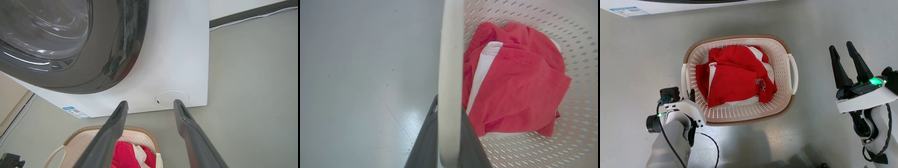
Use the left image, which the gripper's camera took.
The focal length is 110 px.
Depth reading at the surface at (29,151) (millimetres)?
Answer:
588 mm
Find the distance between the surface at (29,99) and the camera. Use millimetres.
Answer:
897 mm
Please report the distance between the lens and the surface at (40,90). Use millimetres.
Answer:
394 mm
